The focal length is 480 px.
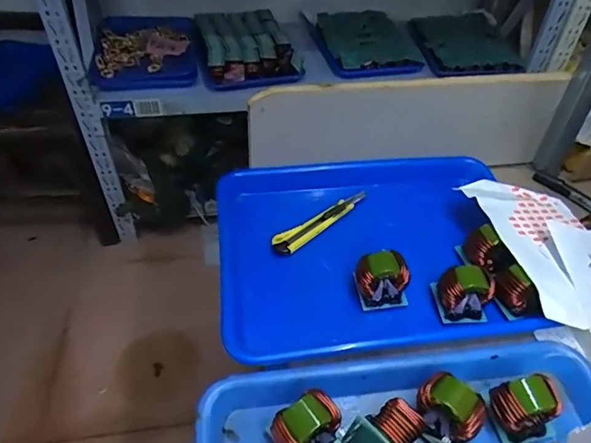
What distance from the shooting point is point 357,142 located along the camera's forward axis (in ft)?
1.928

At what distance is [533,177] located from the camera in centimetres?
61.9

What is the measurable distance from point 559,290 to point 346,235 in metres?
0.224

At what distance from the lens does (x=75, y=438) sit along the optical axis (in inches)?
43.97

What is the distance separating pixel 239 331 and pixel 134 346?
0.989 metres

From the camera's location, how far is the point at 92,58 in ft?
4.173

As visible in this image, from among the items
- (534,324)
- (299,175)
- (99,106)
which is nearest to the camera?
(534,324)

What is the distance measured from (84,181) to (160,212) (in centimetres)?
22.7

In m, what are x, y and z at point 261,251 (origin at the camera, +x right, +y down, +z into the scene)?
(-0.036, 0.032, 0.506)

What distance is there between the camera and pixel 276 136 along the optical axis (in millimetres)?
555

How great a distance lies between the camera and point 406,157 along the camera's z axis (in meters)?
0.609

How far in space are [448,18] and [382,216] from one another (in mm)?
1225

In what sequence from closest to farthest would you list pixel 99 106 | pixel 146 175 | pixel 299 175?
pixel 299 175 → pixel 99 106 → pixel 146 175

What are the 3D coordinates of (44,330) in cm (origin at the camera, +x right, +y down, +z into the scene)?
(-77.8, 33.8, 152.0)

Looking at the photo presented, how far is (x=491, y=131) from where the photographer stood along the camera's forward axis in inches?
23.79

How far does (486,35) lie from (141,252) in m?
1.288

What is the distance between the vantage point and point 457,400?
35.7 centimetres

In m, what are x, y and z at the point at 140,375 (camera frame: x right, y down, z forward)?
(-0.392, 0.391, 1.232)

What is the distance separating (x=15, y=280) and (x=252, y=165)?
4.136 feet

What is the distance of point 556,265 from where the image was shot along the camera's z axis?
45.4 cm

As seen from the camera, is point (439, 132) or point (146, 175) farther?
point (146, 175)

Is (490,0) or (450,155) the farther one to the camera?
(490,0)
